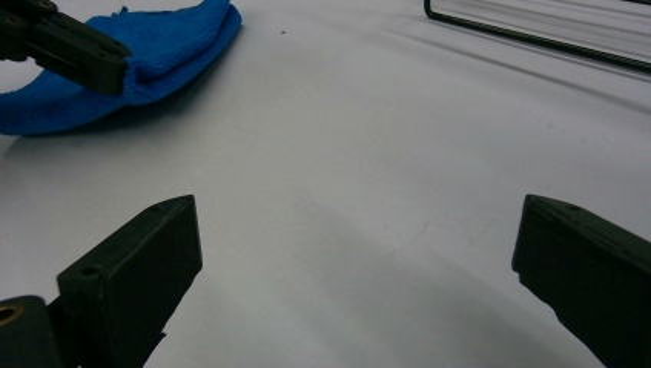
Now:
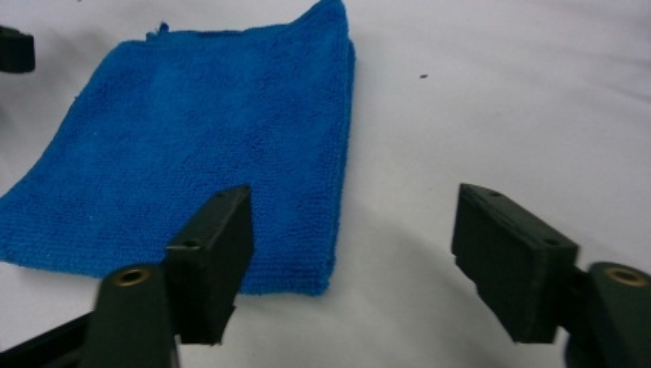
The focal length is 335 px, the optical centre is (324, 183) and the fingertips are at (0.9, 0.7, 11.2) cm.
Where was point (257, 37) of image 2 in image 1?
[180, 13]
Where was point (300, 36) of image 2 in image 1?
[202, 12]
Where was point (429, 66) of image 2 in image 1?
[288, 26]
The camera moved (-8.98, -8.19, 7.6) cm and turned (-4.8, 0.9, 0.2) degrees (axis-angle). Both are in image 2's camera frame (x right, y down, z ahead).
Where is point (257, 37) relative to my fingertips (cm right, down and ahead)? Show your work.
In image 1: (180, 13)
Lens distortion: small
Without the rotation = (180, 13) rotated by (4.8, -0.9, -0.2) degrees = (166, -25)
Shift in x = 166 − 257 = -91 px
Pixels from centre = 166 − 324 = -158 px
Depth = (focal length × move right − pixels from centre × move ahead) / shift = (335 × (-8.98) − (-158) × 7.6) / (-91) = (-3008.3 − (-1200.8)) / (-91) = -1807.5 / (-91) = 19.9 cm
Right of the camera = (x − centre x) × depth / focal length = (257 − 324) × 19.9 / 335 = -4.0 cm
Down from the camera = (y − centre y) × depth / focal length = (37 − 183) × 19.9 / 335 = -8.7 cm
From the fingertips = (right, down, depth) − fingertips = (-4.0, -8.7, 19.9) − (0.9, 0.7, 11.2) = (-4.9, -9.4, 8.7) cm
Between the fingers? no
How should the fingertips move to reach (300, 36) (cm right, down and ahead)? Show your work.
In image 1: (202, 12)
Lens distortion: small
Without the rotation = (202, 12) rotated by (4.8, -0.9, -0.2) degrees = (189, -26)
Shift in x = 189 − 300 = -111 px
Pixels from centre = 189 − 324 = -135 px
Depth = (focal length × move right − pixels from centre × move ahead) / shift = (335 × (-8.98) − (-135) × 7.6) / (-111) = (-3008.3 − (-1026)) / (-111) = -1982.3 / (-111) = 17.9 cm
Right of the camera = (x − centre x) × depth / focal length = (300 − 324) × 17.9 / 335 = -1.3 cm
Down from the camera = (y − centre y) × depth / focal length = (36 − 183) × 17.9 / 335 = -7.9 cm
From the fingertips = (right, down, depth) − fingertips = (-1.3, -7.9, 17.9) − (0.9, 0.7, 11.2) = (-2.2, -8.6, 6.7) cm
Between the fingers? no
